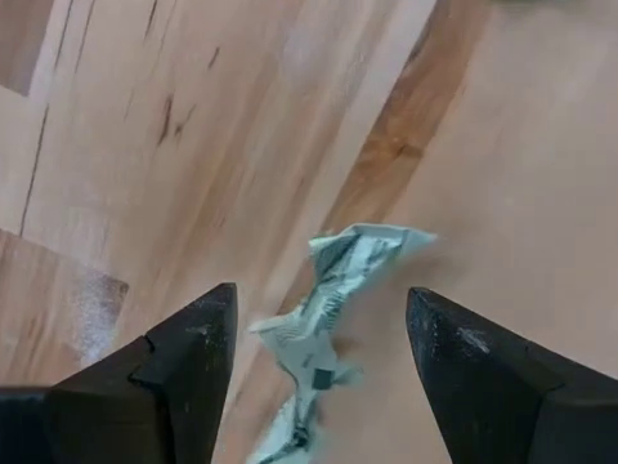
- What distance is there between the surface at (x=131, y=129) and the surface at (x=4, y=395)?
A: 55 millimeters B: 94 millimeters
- B
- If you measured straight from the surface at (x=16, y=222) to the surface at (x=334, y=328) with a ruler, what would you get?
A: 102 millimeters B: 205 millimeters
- A
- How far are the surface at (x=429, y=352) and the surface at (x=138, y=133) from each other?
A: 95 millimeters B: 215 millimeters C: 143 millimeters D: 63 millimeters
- A
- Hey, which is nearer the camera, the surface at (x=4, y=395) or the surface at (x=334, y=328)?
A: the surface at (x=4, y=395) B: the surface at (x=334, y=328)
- A
